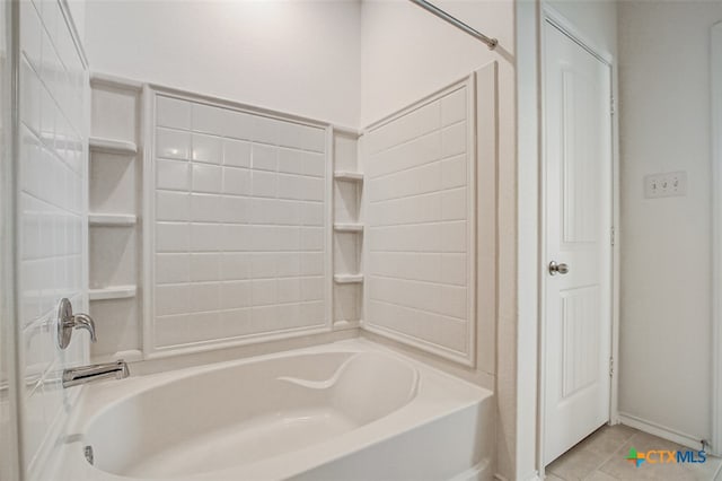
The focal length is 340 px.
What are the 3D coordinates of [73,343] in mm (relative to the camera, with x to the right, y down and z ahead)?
(-1006, 362, 1179)

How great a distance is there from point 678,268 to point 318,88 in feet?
7.09

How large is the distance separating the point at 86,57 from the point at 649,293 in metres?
2.92

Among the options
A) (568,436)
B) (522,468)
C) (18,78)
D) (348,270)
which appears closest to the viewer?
(18,78)

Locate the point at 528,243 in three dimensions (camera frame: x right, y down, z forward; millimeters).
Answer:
(673, 11, 1352)

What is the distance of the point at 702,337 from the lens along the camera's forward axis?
5.36 ft

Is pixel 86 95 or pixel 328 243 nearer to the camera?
pixel 86 95

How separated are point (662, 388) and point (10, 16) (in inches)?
111

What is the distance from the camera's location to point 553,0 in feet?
4.93

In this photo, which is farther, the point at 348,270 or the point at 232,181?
the point at 348,270

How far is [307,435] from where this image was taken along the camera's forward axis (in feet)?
5.38

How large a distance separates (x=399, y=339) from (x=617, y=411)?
1328mm

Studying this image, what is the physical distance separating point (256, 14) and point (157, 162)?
3.21 ft

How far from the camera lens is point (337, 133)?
206 cm

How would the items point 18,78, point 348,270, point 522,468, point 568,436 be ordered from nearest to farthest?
point 18,78 → point 522,468 → point 568,436 → point 348,270

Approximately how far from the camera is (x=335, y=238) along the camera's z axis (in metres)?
2.04

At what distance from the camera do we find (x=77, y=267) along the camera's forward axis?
1207mm

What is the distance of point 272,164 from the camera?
1.82 meters

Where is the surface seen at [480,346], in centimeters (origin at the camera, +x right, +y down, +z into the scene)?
(50, 44, 142)

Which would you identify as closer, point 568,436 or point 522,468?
point 522,468

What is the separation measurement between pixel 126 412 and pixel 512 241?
1648 mm

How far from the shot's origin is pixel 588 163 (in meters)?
1.74

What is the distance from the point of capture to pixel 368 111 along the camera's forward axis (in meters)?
2.11
